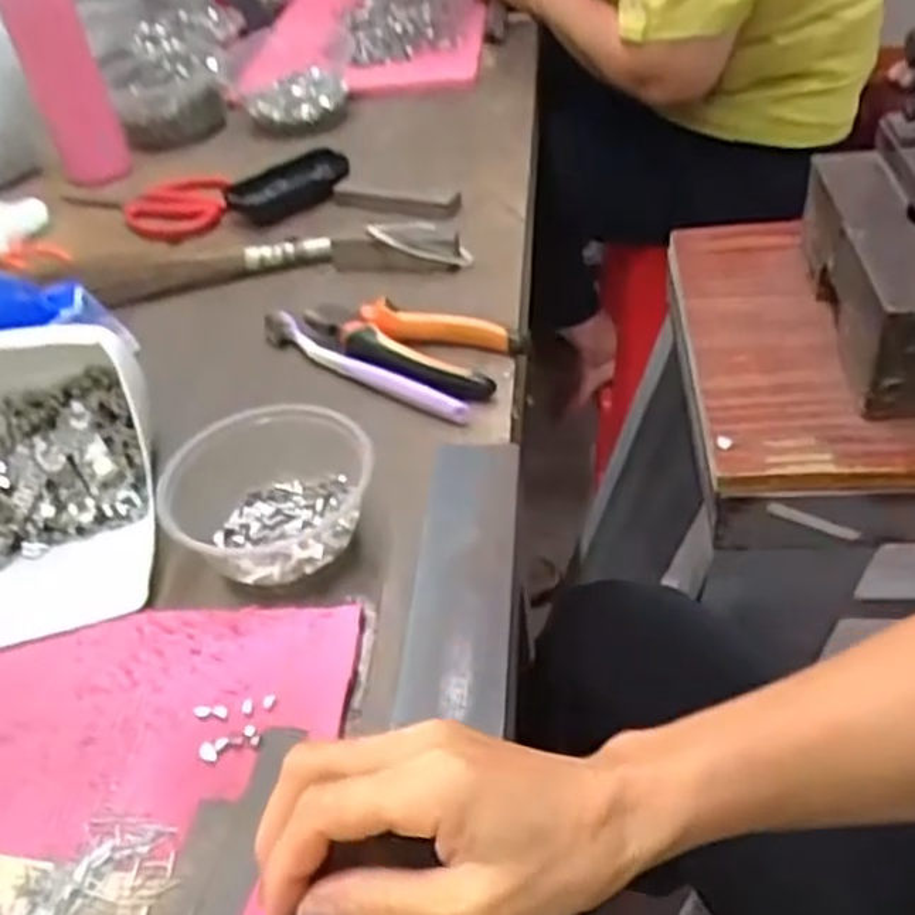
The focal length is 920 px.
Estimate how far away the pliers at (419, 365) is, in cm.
60.1
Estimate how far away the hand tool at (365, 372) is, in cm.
59.1
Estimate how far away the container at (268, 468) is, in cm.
48.1
